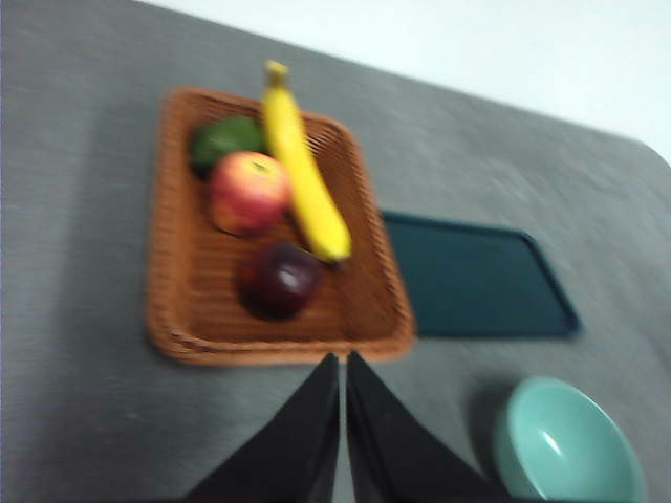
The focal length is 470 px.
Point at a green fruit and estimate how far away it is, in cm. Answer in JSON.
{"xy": [224, 138], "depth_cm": 43.1}
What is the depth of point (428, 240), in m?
0.552
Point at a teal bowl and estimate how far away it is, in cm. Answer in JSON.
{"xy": [566, 444], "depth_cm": 42.8}
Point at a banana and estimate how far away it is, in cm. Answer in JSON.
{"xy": [302, 172], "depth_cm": 45.2}
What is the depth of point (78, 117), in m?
0.462
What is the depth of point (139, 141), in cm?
47.5
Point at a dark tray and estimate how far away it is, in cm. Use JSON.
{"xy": [471, 278], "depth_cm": 53.8}
